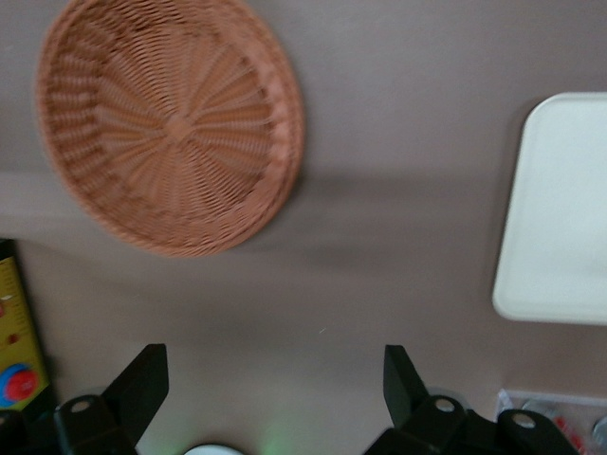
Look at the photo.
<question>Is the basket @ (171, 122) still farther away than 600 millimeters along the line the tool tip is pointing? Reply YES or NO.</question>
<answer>NO.</answer>
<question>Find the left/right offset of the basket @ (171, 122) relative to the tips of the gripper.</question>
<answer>It's 14.4 centimeters to the left.</answer>
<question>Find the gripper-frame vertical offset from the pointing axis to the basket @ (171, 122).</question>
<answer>Move the gripper 13.5 centimeters up.</answer>
